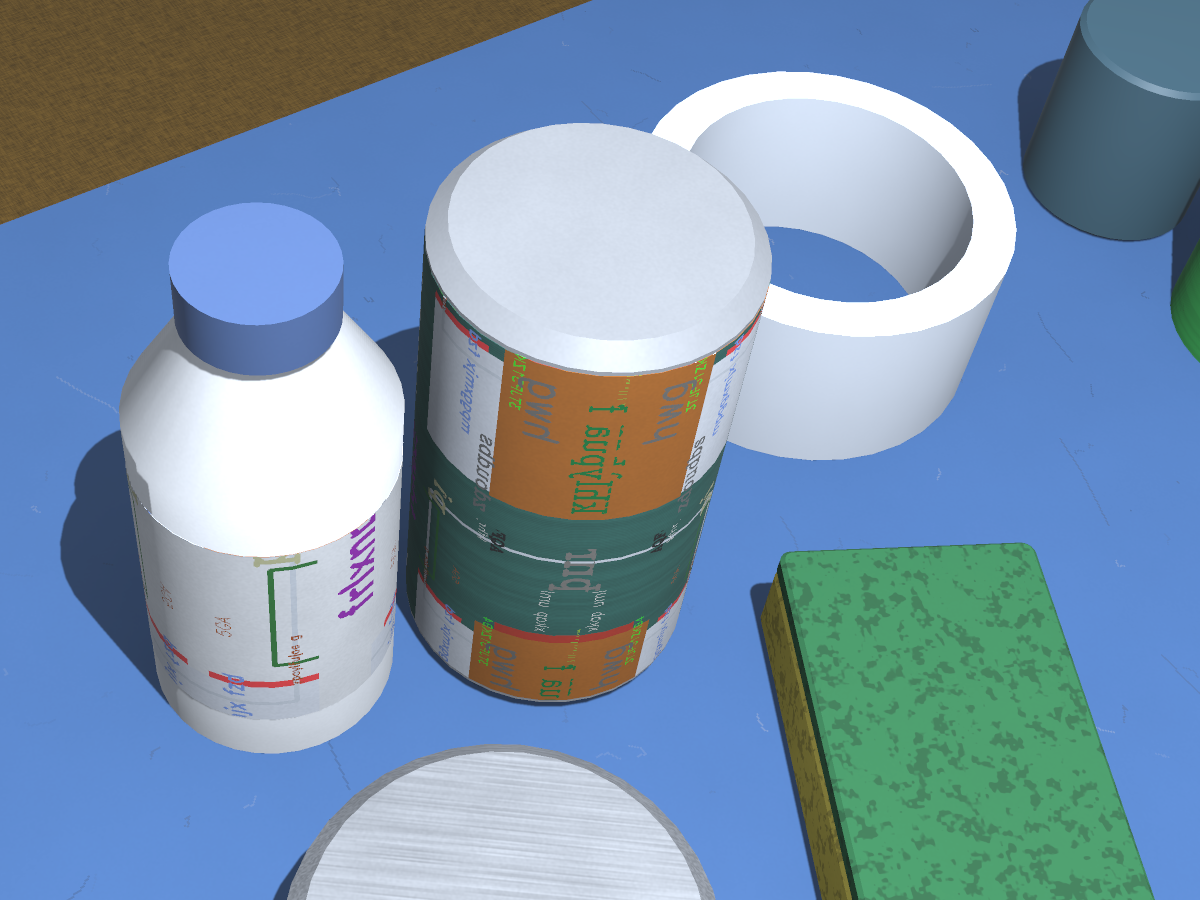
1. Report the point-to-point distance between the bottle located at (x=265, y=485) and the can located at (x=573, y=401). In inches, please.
2.3 inches
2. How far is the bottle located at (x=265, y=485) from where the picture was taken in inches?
12.5 inches
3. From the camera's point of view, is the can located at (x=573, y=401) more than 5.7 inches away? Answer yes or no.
Yes
